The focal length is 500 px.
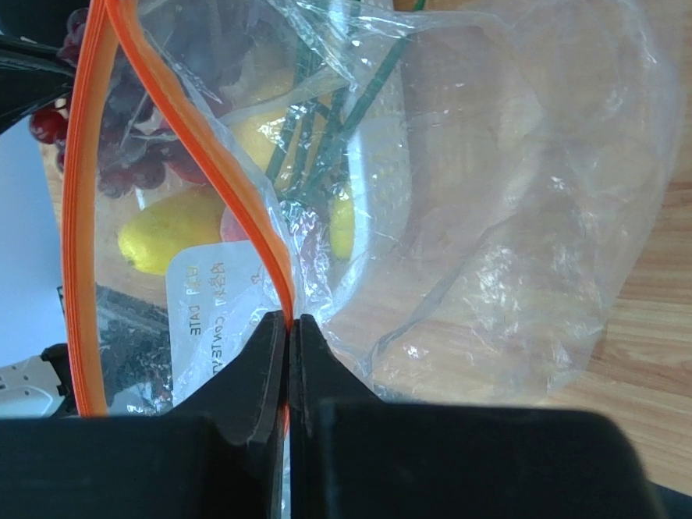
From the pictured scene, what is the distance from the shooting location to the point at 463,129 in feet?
1.034

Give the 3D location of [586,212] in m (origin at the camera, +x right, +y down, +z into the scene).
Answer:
(0.129, -0.025, 0.288)

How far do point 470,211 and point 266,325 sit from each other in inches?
8.90

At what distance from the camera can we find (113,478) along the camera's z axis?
1.18 inches

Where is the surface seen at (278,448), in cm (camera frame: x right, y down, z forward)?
(-1.0, 2.7, 7.1)

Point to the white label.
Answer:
(205, 307)

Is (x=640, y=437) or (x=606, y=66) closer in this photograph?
(x=606, y=66)

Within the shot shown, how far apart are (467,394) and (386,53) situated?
0.234 metres

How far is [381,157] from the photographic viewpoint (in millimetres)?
336

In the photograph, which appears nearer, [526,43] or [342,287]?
[526,43]

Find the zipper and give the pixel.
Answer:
(193, 137)

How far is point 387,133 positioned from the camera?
33.2 centimetres

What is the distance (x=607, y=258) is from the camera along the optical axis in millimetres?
285

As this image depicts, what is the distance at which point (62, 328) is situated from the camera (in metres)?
0.875

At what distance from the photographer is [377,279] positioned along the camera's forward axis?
1.167 feet

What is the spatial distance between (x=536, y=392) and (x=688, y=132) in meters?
0.170

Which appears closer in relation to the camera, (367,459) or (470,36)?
(367,459)

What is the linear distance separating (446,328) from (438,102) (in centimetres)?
14.9

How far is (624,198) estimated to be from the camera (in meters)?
0.274
